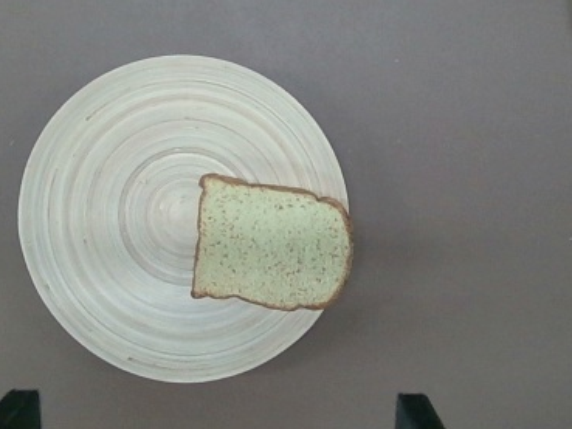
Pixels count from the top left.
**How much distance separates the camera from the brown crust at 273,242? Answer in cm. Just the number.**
54.1

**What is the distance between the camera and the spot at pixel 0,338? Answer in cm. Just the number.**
59.6

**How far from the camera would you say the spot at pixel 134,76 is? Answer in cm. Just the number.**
52.7

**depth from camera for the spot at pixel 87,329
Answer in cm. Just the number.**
56.6

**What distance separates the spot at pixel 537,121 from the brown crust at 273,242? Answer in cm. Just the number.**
27.7

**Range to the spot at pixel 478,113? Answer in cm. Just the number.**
57.3

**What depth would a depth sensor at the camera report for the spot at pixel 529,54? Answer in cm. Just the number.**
56.5

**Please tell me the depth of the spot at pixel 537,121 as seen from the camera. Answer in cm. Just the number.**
57.7

